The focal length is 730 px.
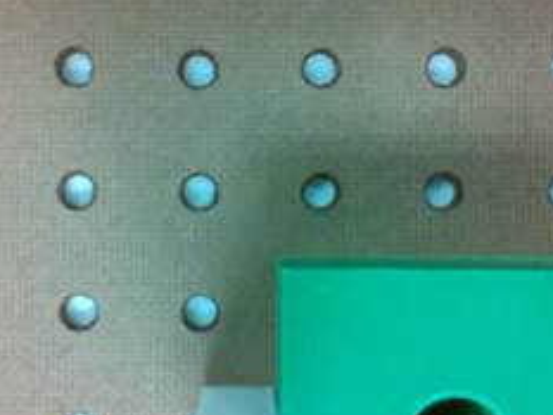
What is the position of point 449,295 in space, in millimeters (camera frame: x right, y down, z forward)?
(27, 14, 115)

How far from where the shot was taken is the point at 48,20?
149mm

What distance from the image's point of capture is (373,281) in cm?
11.5

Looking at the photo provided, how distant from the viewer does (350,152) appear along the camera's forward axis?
15.1 cm

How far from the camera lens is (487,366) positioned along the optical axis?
11.5 cm

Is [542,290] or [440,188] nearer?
[542,290]

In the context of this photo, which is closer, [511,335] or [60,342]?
[511,335]

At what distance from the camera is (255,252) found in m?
0.151

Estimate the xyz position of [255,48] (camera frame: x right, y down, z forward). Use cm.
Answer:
(-0.4, -3.3, 15.0)

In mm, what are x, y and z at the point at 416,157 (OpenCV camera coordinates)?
(29, -10, 151)

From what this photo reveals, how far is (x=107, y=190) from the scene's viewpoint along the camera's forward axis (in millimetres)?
151

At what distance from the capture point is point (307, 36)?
0.493ft

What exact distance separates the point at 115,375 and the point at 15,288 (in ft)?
0.091

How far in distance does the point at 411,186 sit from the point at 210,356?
0.055 m

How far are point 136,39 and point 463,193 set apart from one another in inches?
2.93

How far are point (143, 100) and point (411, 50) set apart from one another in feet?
0.184

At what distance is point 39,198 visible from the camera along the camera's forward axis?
5.92 inches

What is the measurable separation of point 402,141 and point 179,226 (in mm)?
50

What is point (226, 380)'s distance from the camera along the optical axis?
0.500ft

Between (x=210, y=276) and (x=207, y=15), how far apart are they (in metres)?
0.054

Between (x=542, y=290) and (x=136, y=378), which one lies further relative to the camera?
(x=136, y=378)
